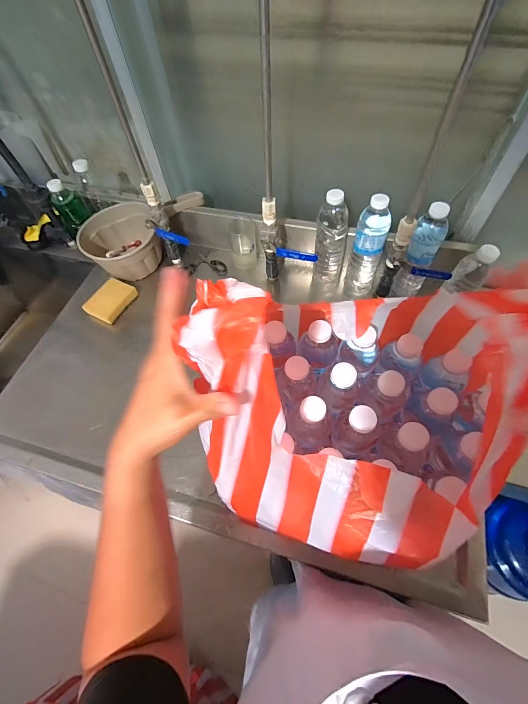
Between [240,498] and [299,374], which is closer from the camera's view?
[240,498]

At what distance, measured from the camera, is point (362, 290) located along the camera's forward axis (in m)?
0.733

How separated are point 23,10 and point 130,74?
0.236 meters

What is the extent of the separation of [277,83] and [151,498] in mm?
866

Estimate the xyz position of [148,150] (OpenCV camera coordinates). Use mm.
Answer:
(-270, -471, 761)

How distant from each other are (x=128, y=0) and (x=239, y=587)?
1.832 metres

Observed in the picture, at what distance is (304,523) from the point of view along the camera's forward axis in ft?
1.098

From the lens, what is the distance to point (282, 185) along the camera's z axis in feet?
2.412

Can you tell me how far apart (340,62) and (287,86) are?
0.118m

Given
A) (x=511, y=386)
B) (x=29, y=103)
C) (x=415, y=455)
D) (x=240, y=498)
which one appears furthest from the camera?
(x=29, y=103)

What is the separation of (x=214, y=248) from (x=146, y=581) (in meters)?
0.730

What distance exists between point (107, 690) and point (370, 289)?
0.720 m

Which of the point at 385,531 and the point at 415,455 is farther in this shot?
the point at 415,455

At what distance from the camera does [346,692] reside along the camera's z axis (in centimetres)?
20.1

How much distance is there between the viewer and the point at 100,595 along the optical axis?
11.39 inches

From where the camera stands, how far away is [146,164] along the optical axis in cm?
79.2

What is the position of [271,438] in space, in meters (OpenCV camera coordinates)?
(0.007, 0.077, 0.290)

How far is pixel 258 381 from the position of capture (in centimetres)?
25.6

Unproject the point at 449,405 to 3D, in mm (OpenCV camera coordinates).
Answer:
(216, 62, 381)

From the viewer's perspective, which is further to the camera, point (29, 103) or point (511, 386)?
point (29, 103)

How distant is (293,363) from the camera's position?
0.427 metres

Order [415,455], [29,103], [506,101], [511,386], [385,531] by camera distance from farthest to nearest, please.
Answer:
[29,103] > [506,101] > [415,455] > [385,531] > [511,386]

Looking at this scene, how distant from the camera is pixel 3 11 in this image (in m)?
0.650
